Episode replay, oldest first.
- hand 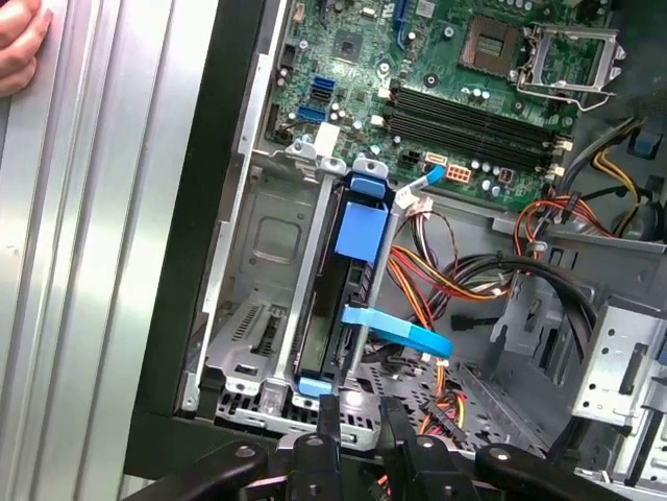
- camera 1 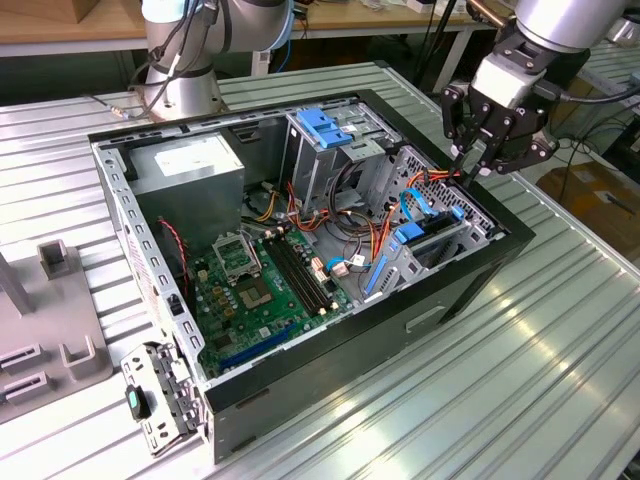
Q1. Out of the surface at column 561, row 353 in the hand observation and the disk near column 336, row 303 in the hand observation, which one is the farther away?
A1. Looks like the surface at column 561, row 353 in the hand observation.

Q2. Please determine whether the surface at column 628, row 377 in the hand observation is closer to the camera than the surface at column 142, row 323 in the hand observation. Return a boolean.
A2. True

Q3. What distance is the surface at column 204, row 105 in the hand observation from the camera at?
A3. Estimated at 17.6 cm.

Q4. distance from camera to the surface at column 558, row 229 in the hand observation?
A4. Estimated at 32.0 cm.

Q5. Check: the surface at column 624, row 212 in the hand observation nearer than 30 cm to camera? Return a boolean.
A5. False

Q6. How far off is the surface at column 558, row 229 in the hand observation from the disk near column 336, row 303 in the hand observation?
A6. Close to 21.0 cm.

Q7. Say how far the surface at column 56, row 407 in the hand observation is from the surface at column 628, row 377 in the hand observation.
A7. Approximately 44.4 cm.

